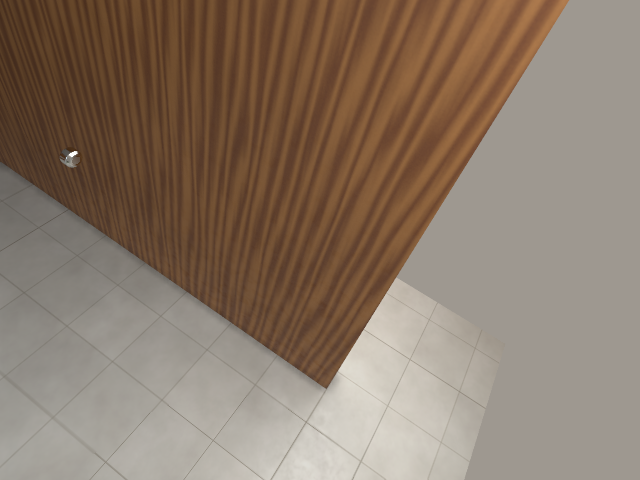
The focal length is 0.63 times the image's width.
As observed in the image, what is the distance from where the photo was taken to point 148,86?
1.413 m

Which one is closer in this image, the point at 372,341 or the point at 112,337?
the point at 112,337

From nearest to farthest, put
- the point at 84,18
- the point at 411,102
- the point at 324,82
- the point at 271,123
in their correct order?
1. the point at 411,102
2. the point at 324,82
3. the point at 271,123
4. the point at 84,18

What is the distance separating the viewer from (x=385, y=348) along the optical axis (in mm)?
2381

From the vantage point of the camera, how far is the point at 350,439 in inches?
79.76

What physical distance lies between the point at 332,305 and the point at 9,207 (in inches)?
84.47

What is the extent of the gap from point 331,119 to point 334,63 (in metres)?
0.149

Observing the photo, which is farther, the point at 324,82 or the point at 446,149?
the point at 324,82

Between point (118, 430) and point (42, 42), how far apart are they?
1.665m

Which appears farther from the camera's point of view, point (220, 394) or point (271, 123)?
point (220, 394)

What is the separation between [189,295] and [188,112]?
4.107 feet

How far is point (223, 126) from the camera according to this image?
1.336m

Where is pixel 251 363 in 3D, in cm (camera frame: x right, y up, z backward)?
(-36.5, -65.7, -216.4)

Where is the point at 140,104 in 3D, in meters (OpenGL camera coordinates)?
(-0.662, 0.500, -1.499)

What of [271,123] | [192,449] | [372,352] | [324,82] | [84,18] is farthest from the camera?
[372,352]

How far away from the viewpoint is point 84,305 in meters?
2.177

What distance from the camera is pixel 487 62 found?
815mm

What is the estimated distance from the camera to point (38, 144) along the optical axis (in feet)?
7.175

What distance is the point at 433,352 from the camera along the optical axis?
2429 mm

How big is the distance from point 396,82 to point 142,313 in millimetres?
1875

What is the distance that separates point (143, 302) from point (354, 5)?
1930 millimetres

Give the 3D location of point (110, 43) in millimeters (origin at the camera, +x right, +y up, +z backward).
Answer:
(-711, 667, -1380)

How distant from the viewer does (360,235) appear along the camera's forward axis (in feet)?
4.298
